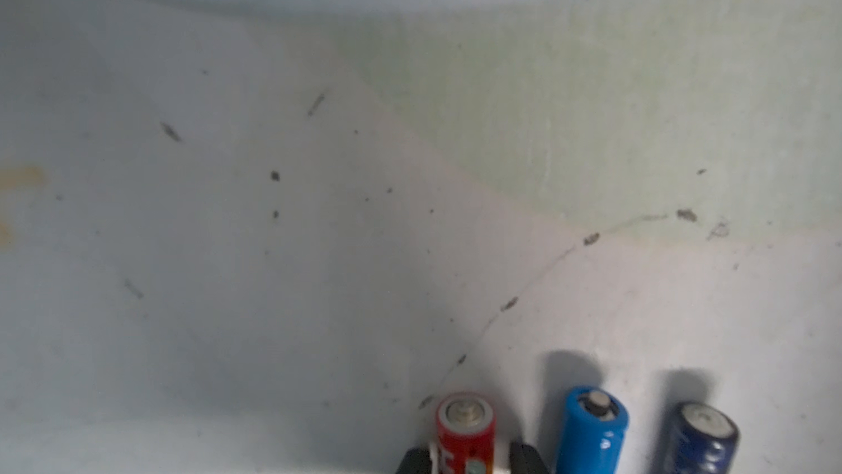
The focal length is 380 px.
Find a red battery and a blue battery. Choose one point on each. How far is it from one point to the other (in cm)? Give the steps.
Red battery: at (464, 412), depth ≈ 8.4 cm
Blue battery: at (595, 414), depth ≈ 8.5 cm
Gap across the image ≈ 2.9 cm
Depth gap = 8.5 − 8.4 = 0.1 cm
Total distance = √(gap across the image² + depth gap²) = √(2.9² + 0.1²) = 2.9 cm
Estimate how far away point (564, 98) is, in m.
0.073
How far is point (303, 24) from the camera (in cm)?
6.7
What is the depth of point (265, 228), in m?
0.077
